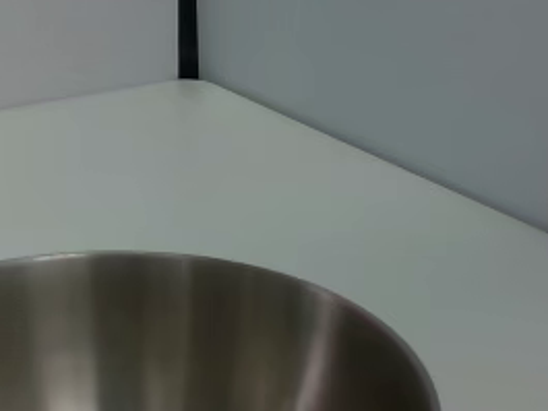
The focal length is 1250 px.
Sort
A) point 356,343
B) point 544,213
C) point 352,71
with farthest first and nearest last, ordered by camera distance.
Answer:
1. point 352,71
2. point 544,213
3. point 356,343

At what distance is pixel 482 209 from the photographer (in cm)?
78.8

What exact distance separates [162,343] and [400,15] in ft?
1.27

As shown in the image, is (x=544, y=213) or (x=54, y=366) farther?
(x=544, y=213)

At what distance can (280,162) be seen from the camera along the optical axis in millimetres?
859

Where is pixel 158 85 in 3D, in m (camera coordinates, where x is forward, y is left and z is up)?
(1.016, 0.094, 0.097)

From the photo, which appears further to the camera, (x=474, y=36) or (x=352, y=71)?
(x=352, y=71)

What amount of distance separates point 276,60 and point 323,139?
0.268ft

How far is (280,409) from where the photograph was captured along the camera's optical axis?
47.5cm

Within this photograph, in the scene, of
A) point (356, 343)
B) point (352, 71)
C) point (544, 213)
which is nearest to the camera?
point (356, 343)

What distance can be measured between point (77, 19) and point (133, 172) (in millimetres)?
179

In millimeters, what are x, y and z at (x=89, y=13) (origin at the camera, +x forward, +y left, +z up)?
(961, 141, 147)

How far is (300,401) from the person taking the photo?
470 mm

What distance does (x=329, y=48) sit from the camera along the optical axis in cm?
88.4

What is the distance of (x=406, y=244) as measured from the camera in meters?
0.73

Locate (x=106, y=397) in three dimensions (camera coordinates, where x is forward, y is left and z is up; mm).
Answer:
(493, 67, -77)

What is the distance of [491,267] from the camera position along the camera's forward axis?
70.7cm

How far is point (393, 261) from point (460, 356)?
0.366 feet

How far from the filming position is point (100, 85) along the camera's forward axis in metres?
0.99

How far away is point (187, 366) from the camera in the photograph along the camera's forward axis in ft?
1.62

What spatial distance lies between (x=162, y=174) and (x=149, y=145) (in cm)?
5.7

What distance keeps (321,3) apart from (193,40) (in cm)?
17.6
